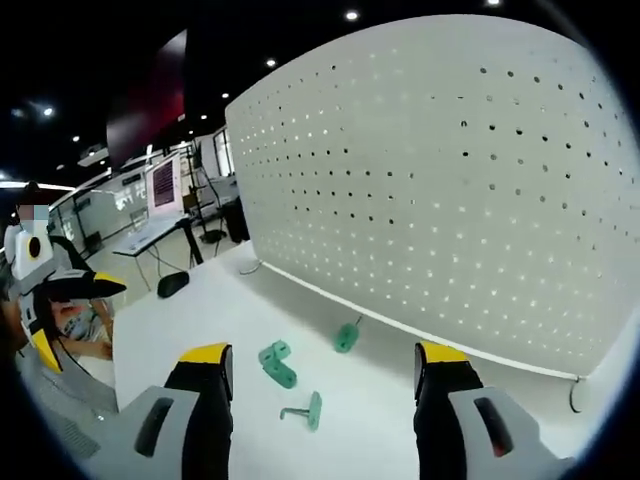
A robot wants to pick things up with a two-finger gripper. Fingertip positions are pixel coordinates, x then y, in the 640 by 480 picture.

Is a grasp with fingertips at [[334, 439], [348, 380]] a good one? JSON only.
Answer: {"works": false, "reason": "misses"}

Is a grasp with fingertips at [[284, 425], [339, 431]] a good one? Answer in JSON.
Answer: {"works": false, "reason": "misses"}

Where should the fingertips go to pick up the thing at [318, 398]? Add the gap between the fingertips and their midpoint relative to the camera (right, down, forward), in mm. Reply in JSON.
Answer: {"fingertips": [[301, 405], [330, 408]], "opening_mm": 32, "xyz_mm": [-8, 171, 179]}

